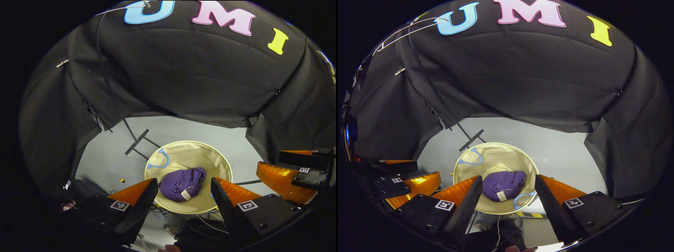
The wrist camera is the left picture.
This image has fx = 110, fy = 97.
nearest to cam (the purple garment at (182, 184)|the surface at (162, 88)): purple garment at (182, 184)
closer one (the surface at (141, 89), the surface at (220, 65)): surface at (220, 65)
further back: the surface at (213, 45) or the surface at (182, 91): surface at (182, 91)
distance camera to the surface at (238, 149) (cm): 88.6
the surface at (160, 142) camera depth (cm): 89.1
